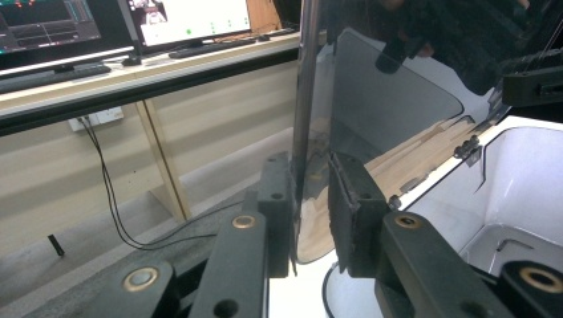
<question>Which is farther away in this picture, the lid at pixel (x=392, y=113) or the spot at pixel (x=169, y=219)?</question>
<answer>That would be the spot at pixel (x=169, y=219).</answer>
<question>The spot at pixel (x=126, y=157) closer than the spot at pixel (x=65, y=252)? Reply YES or NO.</question>
<answer>YES</answer>
<question>Does the spot at pixel (x=400, y=48) appear closer to the camera than the spot at pixel (x=259, y=122) in this picture? Reply YES or NO.</question>
<answer>YES</answer>
